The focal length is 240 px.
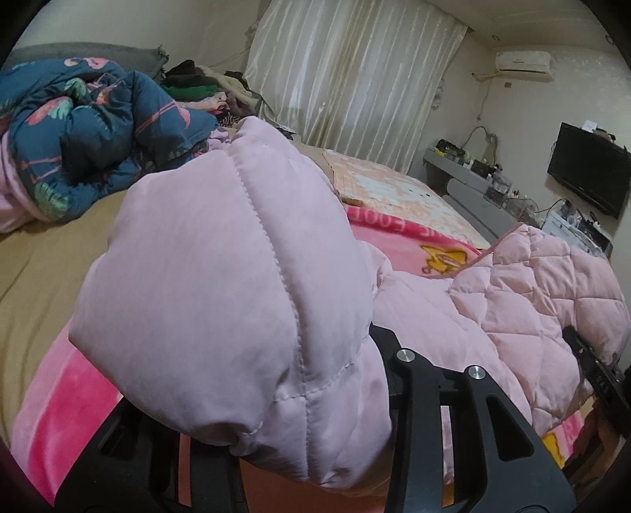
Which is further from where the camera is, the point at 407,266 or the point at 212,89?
the point at 212,89

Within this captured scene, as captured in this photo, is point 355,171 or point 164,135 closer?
point 164,135

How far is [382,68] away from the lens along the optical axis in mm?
1984

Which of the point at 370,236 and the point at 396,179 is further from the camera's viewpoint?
the point at 396,179

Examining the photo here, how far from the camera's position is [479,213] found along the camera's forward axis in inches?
65.55

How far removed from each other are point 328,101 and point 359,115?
0.37 m

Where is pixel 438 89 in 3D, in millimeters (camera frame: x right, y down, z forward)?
(1438, -1892, 2105)

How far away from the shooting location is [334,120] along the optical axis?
2.33m

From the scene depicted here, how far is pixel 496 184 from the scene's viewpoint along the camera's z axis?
5.852 feet

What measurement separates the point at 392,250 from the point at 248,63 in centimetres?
249.2

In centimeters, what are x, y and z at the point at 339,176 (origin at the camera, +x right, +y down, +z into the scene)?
(10.5, -32.4, 102.4)

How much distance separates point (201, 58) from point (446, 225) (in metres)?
2.80

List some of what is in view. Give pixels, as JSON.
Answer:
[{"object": "puffy pink coat", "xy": [221, 253]}]

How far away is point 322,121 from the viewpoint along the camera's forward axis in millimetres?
2313

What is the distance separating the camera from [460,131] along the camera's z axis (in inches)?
94.11

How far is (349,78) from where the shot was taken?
6.761 feet

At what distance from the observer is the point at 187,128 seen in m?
0.56

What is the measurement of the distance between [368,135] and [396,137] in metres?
0.33
